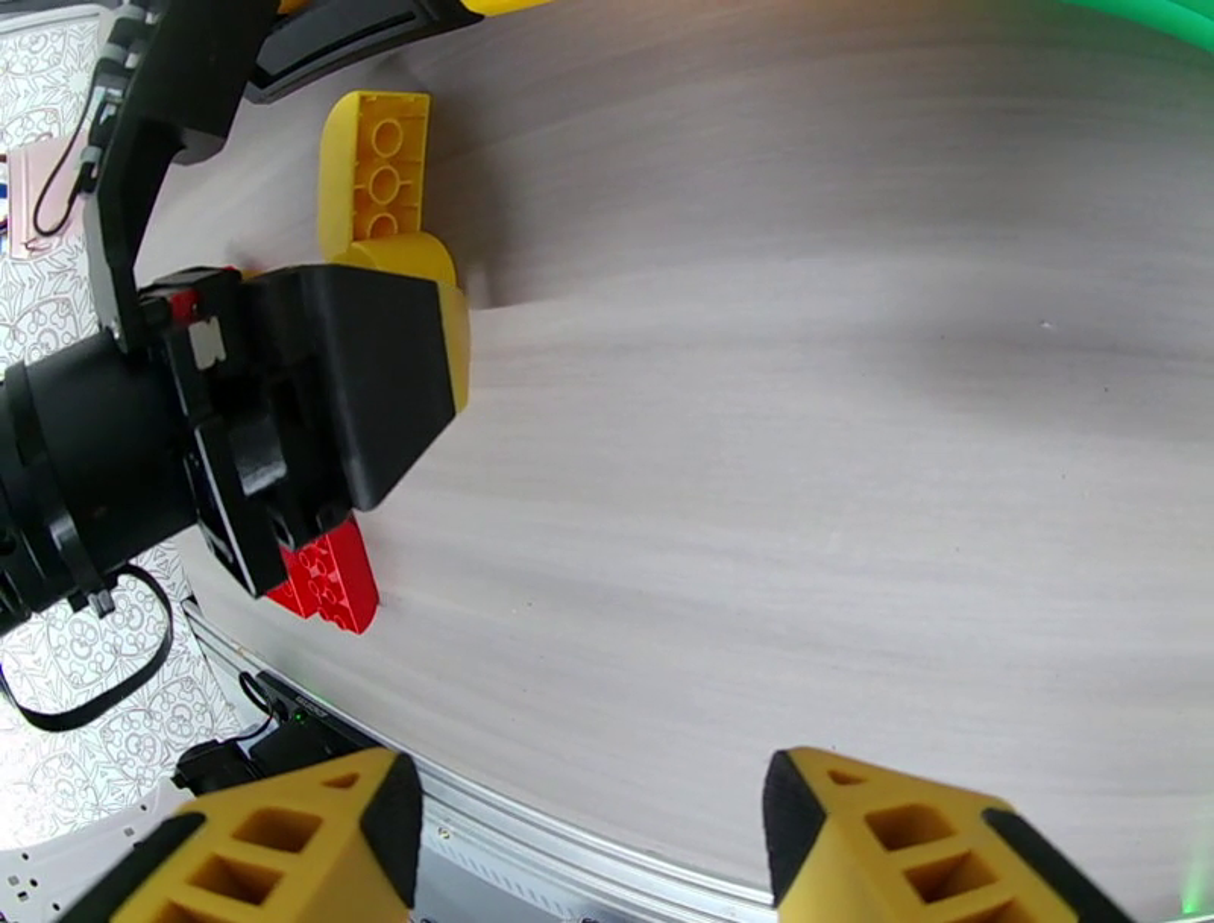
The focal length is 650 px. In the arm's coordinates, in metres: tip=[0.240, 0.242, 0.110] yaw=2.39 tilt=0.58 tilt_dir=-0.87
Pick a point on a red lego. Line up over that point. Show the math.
Red lego: at (328, 579)
Going straight down, the gripper lands at: (814, 526)
Error right in the image ≈ -0.214 m
Error up in the image ≈ -0.081 m
Image right, in the arm's axes = (cos(yaw), sin(yaw)) = (cos(2.39), sin(2.39)) = (-0.731, 0.683)
Image up, in the arm's axes = (-sin(yaw), cos(yaw)) = (-0.683, -0.731)
Move = error right × image right + error up × image up = -0.214 × (-0.731, 0.683) + (-0.081) × (-0.683, -0.731) = (0.212, -0.087) m
Goal = tip + move = (0.240, 0.242) + (0.212, -0.087) = (0.452, 0.155) m
Distance to move = √(0.212² + (-0.087)²) = 0.229 m
Already lined up (within 0.02 m)? 0.229 ≥ 0.02, so no
